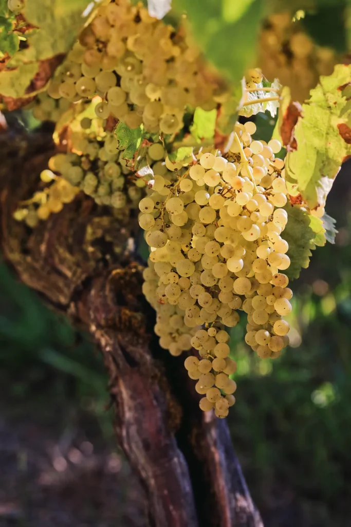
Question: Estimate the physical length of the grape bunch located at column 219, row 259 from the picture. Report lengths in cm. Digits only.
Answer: 23.2

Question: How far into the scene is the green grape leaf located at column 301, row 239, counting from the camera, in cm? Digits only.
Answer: 69.6

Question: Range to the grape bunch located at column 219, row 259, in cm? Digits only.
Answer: 65.9

